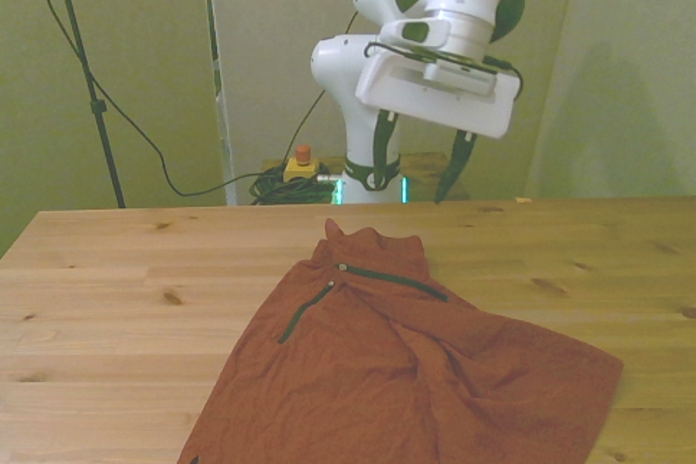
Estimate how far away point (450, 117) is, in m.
0.70
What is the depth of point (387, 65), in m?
0.67
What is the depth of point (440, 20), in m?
0.66
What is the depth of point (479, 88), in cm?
69.9
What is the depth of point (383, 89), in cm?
68.3
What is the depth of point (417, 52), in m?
0.67
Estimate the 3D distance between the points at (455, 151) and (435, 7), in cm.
17.6
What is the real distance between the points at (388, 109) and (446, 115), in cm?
7.2
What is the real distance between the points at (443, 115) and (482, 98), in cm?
5.4
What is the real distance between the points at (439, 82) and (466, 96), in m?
0.04
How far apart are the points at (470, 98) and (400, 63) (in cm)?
10.0
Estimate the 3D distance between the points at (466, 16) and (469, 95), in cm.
9.3
